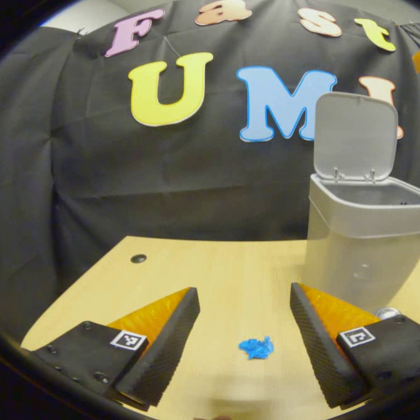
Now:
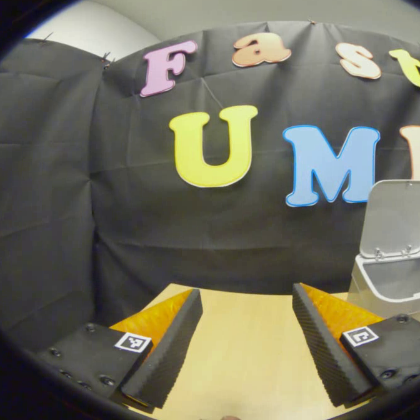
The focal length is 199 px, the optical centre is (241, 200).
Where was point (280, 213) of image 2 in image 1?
[235, 151]
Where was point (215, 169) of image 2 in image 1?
[168, 108]
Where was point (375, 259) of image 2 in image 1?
[335, 180]
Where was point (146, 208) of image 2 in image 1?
[102, 156]
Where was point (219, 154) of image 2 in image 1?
[173, 94]
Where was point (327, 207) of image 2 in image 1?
[284, 144]
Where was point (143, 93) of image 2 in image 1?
[108, 54]
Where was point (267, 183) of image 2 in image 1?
[222, 121]
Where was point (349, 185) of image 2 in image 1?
[306, 123]
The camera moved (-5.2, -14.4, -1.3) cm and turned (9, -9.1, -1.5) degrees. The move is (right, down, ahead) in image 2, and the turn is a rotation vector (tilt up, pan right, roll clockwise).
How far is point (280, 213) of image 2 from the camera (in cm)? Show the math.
Match in image 1: (235, 151)
Lens distortion: too large to triangulate
Estimated depth ≈ 70.6 cm
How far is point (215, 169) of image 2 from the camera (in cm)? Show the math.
Match in image 1: (168, 108)
Lens distortion: too large to triangulate
Estimated depth ≈ 72.8 cm
